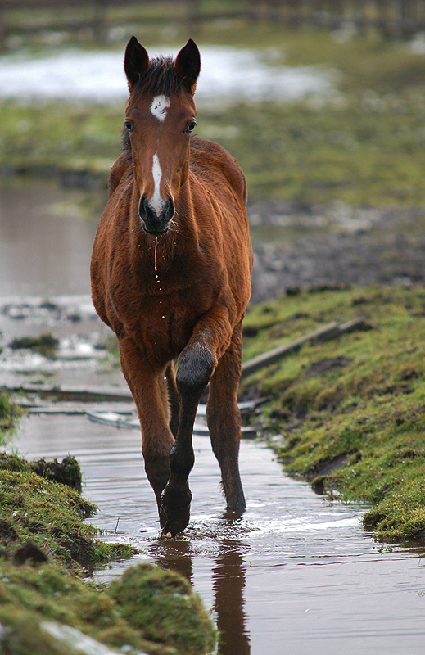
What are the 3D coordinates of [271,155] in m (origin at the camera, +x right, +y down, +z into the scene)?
(1.73, -5.05, 55.72)

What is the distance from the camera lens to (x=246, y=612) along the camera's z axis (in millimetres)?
9219

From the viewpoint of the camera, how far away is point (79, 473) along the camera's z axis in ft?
44.8

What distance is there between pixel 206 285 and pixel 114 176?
9.64 ft

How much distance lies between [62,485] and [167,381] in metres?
2.27

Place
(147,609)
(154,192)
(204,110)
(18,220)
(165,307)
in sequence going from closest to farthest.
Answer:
(147,609) < (154,192) < (165,307) < (18,220) < (204,110)

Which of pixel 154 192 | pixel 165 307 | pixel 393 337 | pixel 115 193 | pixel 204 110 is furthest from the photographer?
pixel 204 110

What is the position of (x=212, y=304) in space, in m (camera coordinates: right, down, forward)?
(0.00, -0.15, 12.19)

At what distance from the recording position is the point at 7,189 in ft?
188

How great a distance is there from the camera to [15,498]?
1125 centimetres

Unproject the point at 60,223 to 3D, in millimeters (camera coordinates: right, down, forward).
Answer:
(-3548, -2432, 44344)

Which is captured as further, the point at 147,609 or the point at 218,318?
the point at 218,318

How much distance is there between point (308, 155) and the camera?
55687mm

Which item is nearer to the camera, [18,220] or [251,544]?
[251,544]

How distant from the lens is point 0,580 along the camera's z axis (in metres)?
7.36

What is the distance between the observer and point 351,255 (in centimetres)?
3316

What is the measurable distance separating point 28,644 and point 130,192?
23.1 feet

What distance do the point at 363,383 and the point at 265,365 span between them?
335 cm

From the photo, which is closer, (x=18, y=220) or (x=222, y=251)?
(x=222, y=251)

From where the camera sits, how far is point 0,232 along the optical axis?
42094 mm

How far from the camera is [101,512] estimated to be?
12.8m

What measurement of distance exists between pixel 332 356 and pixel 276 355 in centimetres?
123

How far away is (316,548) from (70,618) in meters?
4.40
